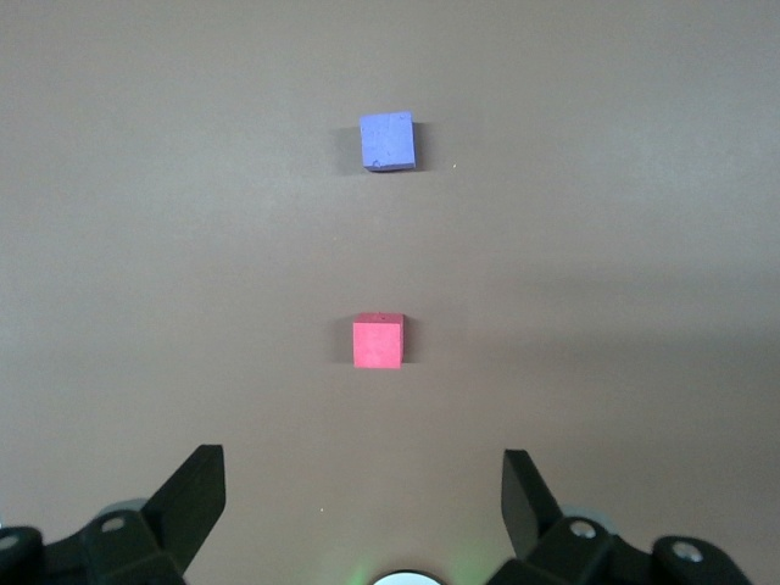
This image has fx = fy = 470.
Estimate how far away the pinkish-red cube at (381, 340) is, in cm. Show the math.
Actual size ≈ 6.5 cm
Endpoints: (352, 340), (404, 340)
Size in the image = 404 - 352 = 52 px
Distance = focal length * actual size / size in the image = 470 * 6.5 / 52 = 58.8 cm
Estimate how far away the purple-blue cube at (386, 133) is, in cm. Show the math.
Actual size ≈ 6.5 cm
Endpoints: (385, 113), (390, 170)
Size in the image = sqrt((390 - 385)^2 + (170 - 113)^2) = 57 px
Distance = focal length * actual size / size in the image = 470 * 6.5 / 57 = 53.6 cm
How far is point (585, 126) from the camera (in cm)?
59.0
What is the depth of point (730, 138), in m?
0.581
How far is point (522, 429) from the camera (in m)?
0.663
